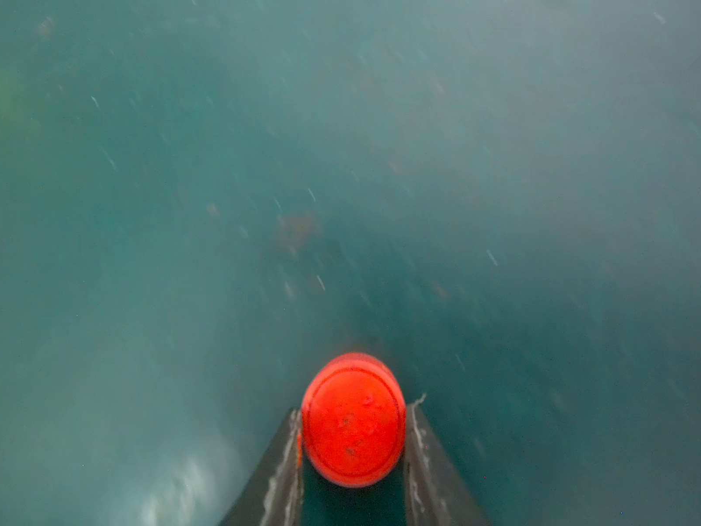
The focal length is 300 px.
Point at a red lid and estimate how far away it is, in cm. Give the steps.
Position in the image: (355, 406)
Endpoints: (302, 419), (405, 419)
Size in pixels = 405 - 302 = 103 px
Real size: about 2.9 cm
Distance = focal length * real size / size in pixels = 300 * 2.9 / 103 = 8.4 cm
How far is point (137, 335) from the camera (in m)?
0.11
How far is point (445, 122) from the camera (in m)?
0.12
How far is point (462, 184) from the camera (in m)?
0.12
